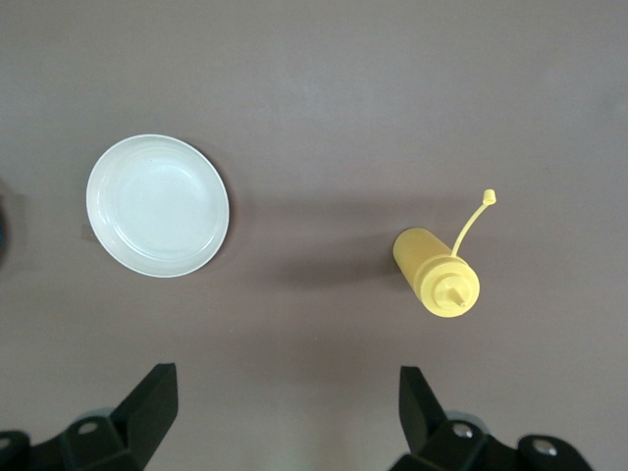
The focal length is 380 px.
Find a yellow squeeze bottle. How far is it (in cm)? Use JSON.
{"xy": [442, 279], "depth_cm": 38.2}
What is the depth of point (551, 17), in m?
0.47
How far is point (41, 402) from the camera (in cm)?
62.5
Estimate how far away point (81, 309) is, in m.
0.58
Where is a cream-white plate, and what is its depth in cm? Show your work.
Position in the image: (158, 203)
Edges: (91, 172), (223, 239)
Span in the image = √((223 - 91)² + (239 - 172)²) = 148 px
True span ≈ 20.0 cm
Depth = focal length · true span / span in the image = 380 · 20.0 / 148 = 51.4 cm
